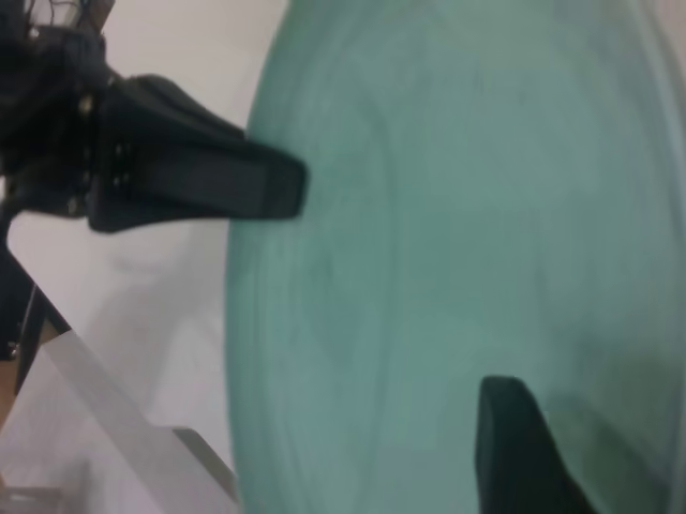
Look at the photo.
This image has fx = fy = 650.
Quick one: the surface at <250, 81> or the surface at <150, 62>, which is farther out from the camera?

The surface at <150, 62>

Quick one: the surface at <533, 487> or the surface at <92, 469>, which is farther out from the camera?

The surface at <92, 469>

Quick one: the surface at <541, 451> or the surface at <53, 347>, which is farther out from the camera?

The surface at <53, 347>

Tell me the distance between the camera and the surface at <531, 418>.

10.6 cm

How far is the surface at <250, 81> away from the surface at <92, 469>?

33.3 cm

